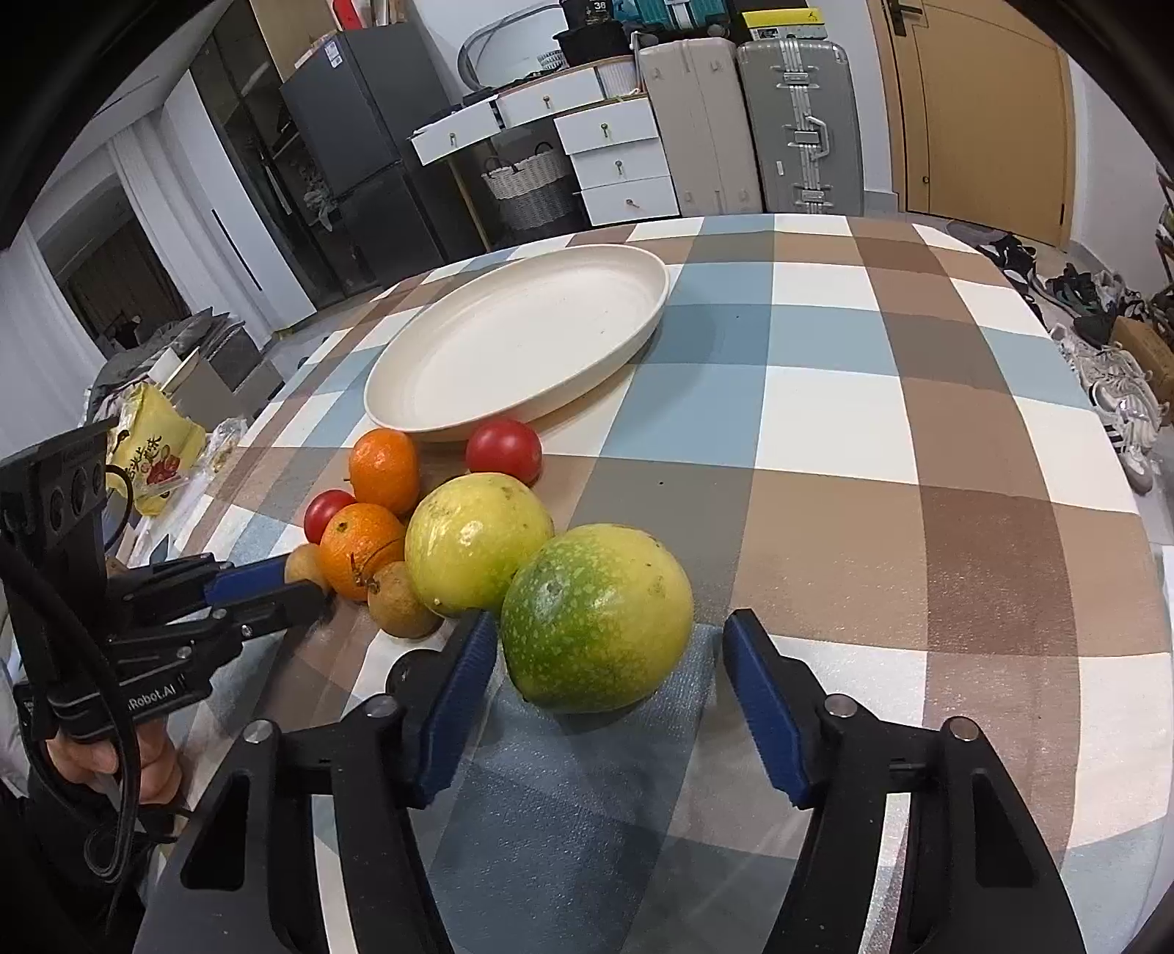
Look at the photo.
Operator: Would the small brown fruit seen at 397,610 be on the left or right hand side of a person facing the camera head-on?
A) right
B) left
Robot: A
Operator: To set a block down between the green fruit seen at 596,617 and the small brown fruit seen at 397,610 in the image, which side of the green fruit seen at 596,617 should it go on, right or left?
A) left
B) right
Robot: A
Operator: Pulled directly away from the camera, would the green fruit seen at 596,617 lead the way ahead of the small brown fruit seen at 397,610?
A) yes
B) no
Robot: B
